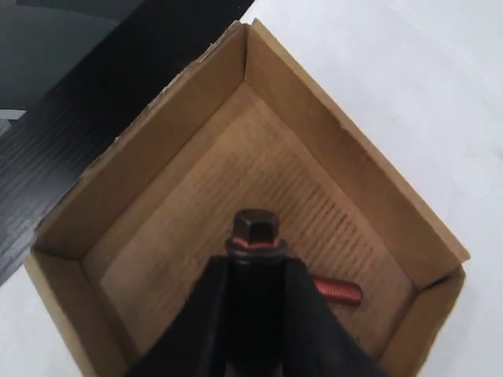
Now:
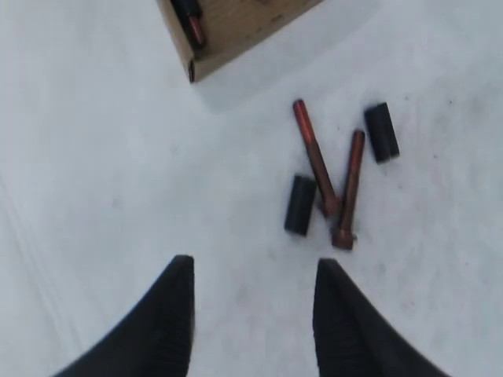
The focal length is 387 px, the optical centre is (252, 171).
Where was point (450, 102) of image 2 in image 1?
out of view
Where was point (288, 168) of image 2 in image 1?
out of view
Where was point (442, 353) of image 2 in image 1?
out of view
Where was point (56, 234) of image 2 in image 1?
out of view
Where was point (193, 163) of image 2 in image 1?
out of view
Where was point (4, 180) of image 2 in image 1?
out of view
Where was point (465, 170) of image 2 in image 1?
out of view
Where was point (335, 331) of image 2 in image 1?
on the gripper
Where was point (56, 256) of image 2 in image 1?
out of view
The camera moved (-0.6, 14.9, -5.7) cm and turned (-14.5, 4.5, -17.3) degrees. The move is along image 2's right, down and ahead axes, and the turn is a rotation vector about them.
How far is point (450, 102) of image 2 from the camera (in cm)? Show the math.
Match in image 1: out of view, so can't triangulate
Depth ≈ 29.1 cm
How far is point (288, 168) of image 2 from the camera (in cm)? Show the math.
Match in image 1: out of view, so can't triangulate
Depth ≈ 27.3 cm
